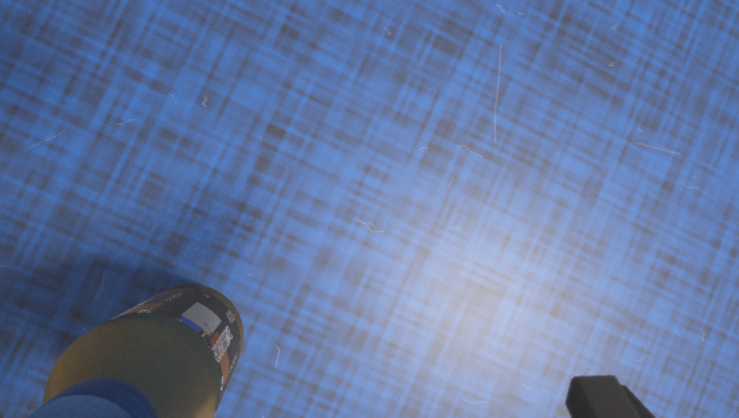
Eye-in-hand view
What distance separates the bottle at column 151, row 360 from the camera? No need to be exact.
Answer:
6 inches
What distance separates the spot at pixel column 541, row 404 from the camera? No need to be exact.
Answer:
11 inches
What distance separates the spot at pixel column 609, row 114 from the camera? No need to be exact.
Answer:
11 inches
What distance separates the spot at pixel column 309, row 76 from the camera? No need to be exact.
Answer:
10 inches
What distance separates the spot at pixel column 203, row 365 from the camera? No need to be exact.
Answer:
6 inches
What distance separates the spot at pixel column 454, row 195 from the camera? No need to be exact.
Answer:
10 inches
